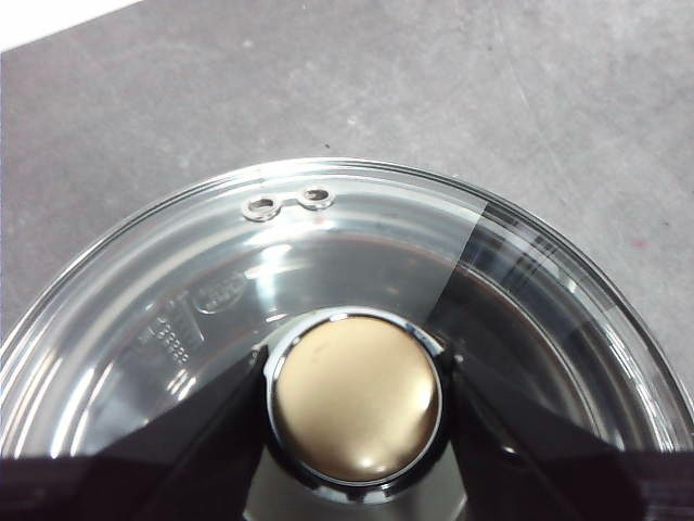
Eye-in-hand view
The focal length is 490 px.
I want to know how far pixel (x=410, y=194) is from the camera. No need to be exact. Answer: about 18 centimeters
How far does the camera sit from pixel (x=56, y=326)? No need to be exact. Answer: about 15 centimeters
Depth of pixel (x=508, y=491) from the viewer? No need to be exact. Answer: about 8 centimeters
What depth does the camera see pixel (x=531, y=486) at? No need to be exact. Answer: about 8 centimeters
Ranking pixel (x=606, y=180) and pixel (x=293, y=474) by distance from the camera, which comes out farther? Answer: pixel (x=606, y=180)
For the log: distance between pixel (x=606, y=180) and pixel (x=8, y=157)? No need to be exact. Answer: about 52 centimeters
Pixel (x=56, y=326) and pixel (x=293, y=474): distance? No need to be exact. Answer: about 10 centimeters
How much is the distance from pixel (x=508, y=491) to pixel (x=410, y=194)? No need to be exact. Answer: about 12 centimeters
